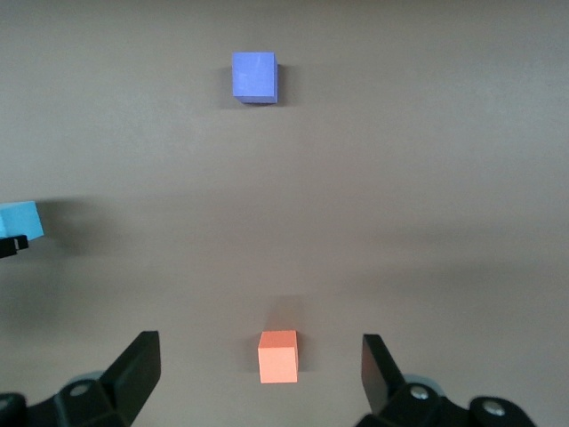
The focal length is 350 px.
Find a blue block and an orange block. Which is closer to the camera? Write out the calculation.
Blue block: pixel (255, 68), depth ≈ 48.4 cm
Orange block: pixel (277, 349), depth ≈ 56.1 cm
Comparison: 48.4 < 56.1
Closer: blue block
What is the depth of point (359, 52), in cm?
52.9
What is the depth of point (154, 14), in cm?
53.3
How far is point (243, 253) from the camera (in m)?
0.59
